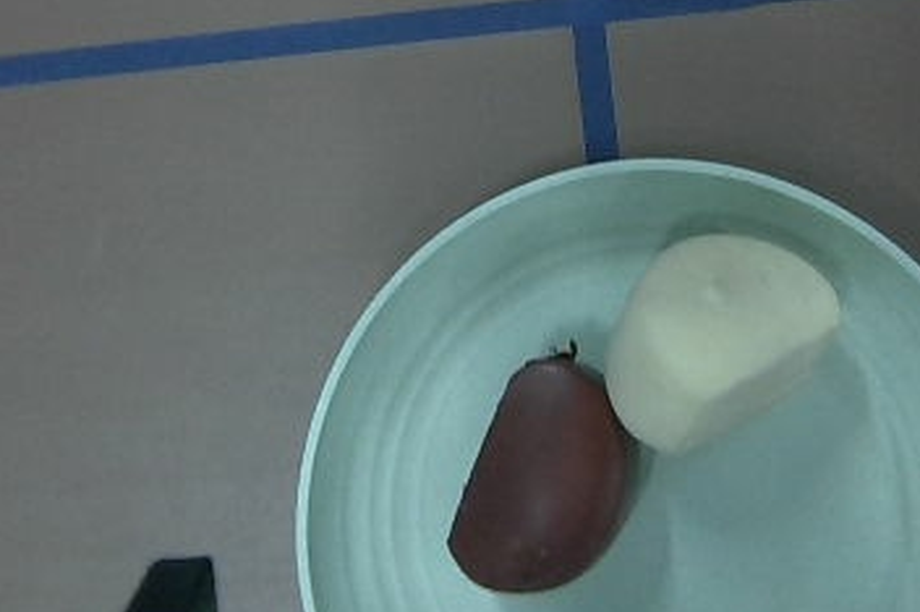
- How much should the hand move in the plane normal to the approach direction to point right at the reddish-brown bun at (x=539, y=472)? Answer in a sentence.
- It's 2 millimeters right and 42 millimeters down in the gripper's frame.
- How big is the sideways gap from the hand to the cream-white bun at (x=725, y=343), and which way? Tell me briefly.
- Just about 48 millimeters right.
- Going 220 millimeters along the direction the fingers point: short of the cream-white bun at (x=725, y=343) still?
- Nope
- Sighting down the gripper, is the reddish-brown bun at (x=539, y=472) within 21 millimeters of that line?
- Nope
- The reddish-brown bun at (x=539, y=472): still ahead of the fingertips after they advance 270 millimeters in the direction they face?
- Nope
